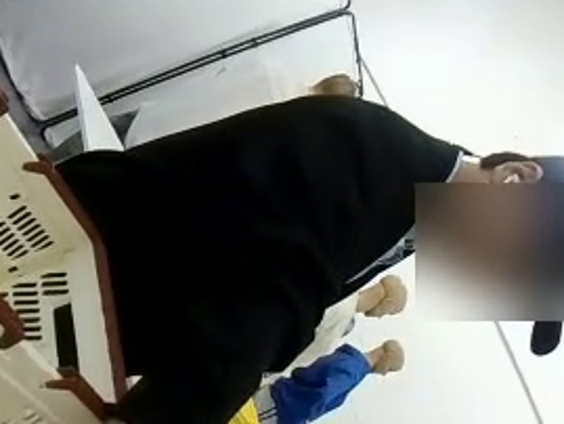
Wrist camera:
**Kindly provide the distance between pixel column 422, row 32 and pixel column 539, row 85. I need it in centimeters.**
97.4 centimeters.

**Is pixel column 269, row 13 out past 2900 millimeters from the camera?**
Yes.

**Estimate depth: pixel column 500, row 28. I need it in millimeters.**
5528 millimeters.

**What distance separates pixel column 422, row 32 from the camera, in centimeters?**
564.8 centimeters.

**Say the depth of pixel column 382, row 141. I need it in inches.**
41.6 inches.

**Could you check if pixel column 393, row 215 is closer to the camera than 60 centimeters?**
No.

